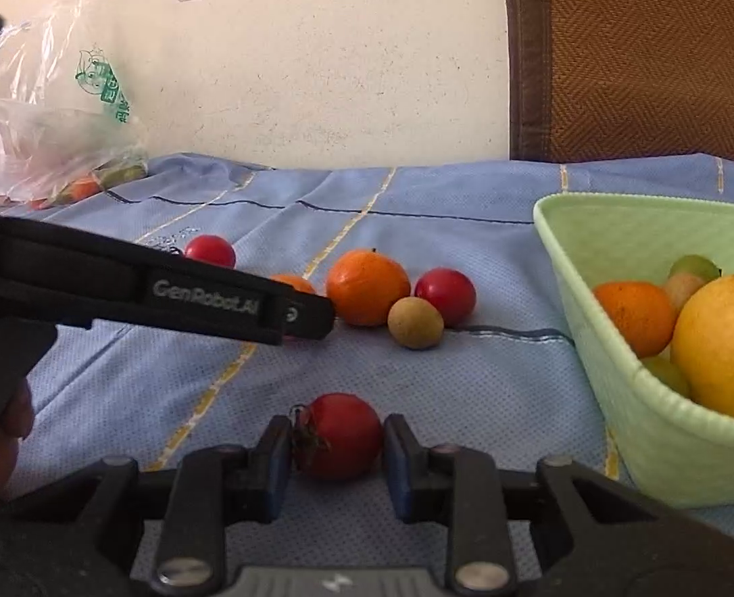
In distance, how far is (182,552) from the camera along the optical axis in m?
0.058

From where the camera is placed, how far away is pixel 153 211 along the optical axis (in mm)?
424

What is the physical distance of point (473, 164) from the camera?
1.383 feet

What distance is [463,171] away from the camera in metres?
0.417

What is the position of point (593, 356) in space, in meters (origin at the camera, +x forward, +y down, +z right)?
(0.166, 0.020, 0.080)

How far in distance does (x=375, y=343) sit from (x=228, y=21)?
0.405 meters

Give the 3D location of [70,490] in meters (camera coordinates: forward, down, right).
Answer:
(0.070, 0.033, -0.050)

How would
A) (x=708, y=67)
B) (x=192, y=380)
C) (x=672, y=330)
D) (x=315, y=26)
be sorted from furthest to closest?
1. (x=315, y=26)
2. (x=708, y=67)
3. (x=192, y=380)
4. (x=672, y=330)

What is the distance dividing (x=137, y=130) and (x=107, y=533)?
1.875 feet

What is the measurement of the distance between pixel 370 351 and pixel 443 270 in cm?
5.2

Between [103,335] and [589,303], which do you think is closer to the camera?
[589,303]

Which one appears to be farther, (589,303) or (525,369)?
(525,369)

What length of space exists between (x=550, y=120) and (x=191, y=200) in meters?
0.335

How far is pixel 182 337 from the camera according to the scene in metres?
0.236

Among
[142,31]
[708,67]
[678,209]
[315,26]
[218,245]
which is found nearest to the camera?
[678,209]

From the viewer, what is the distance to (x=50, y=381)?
20.6 cm

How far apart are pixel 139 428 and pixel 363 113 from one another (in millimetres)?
377

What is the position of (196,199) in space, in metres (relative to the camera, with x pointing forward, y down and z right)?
(0.452, -0.094, -0.160)

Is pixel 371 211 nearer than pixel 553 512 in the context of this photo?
No

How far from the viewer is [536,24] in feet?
1.179

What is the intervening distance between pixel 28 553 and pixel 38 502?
1.7 centimetres

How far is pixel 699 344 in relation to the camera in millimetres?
146

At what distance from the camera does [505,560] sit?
0.194 ft
